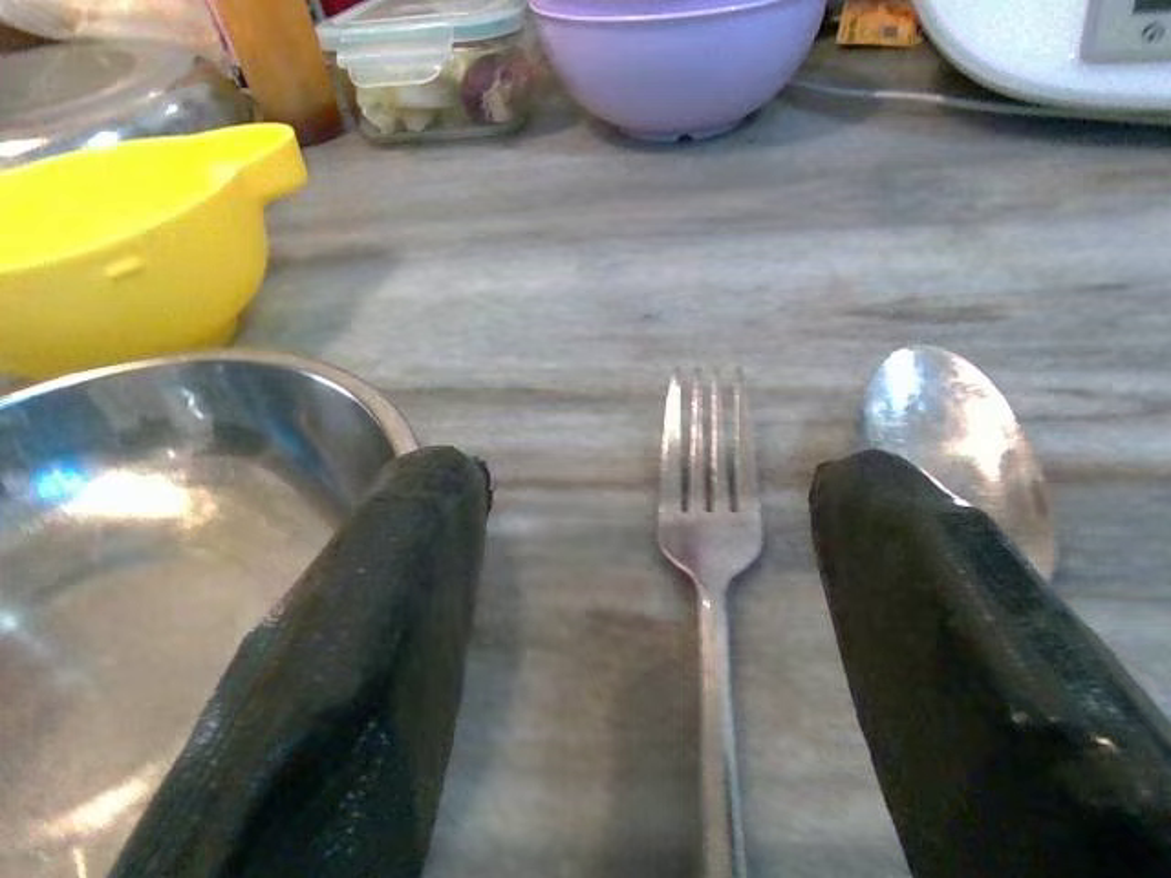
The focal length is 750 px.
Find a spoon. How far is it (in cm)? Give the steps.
Position in the image: (954, 441)
Edge pixels: (876, 370), (1048, 500)
Size in the image = √((1048 − 876)² + (500 − 370)²) = 216 px
True size ≈ 4.8 cm
Distance from the camera = focal length × true size ÷ size in the image = 750 × 4.8 ÷ 216 = 16.7 cm
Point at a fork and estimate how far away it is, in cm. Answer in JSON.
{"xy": [712, 511], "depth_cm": 16.8}
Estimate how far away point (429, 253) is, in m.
0.295
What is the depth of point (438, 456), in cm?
9.6
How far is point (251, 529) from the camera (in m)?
0.175
